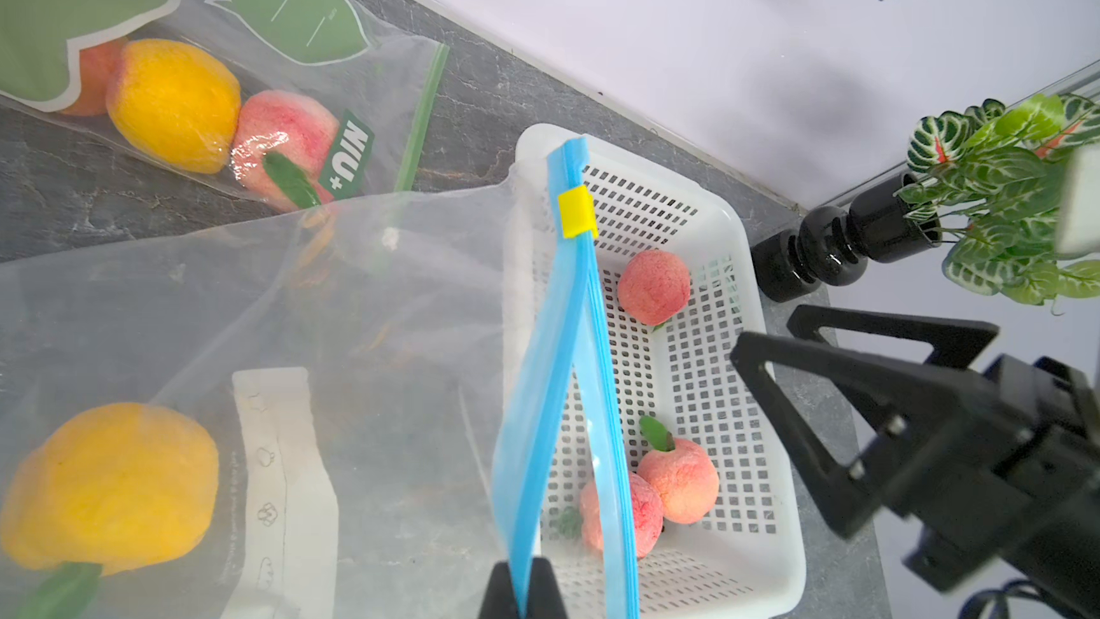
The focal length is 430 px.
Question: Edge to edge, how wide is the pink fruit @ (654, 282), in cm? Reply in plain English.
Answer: I'd estimate 6.7 centimetres.

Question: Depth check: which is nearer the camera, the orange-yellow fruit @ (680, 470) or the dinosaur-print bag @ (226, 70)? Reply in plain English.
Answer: The dinosaur-print bag sits closer.

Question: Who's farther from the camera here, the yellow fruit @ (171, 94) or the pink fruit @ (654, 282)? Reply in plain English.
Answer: My answer is the pink fruit.

